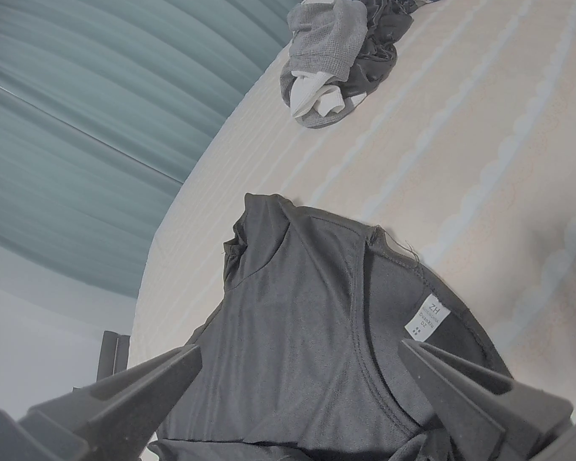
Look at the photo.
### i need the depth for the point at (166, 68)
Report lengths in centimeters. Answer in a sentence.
The point at (166, 68) has a depth from the camera of 109.7 cm.

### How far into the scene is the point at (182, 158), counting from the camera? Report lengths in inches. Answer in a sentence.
In this image, the depth of the point at (182, 158) is roughly 59.2 in.

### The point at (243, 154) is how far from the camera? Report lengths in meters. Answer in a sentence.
In camera coordinates, the point at (243, 154) has a depth of 0.581 m.

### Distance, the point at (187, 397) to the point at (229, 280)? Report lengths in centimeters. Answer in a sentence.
The point at (187, 397) and the point at (229, 280) are 23.5 cm apart.

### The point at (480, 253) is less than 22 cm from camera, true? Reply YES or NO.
YES

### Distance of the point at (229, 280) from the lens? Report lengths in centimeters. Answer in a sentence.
The z-distance from the camera to the point at (229, 280) is 32.2 cm.

